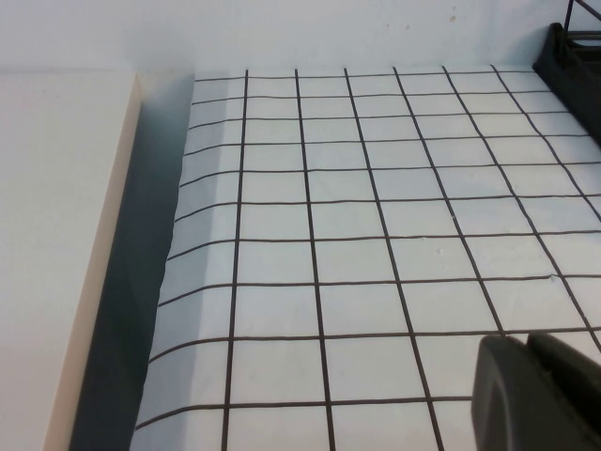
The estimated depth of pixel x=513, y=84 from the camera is 57.3 centimeters.
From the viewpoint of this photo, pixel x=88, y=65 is 57.6 centimeters away.
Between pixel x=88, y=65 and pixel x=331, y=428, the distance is 46.0 centimeters.
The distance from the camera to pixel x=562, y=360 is 9.6 centimeters.
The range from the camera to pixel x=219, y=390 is 29.2 centimeters.
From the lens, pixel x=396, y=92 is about 55.8 centimeters away.
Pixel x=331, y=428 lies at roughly 27.3 centimeters from the camera.
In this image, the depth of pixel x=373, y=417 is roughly 27.7 centimeters.
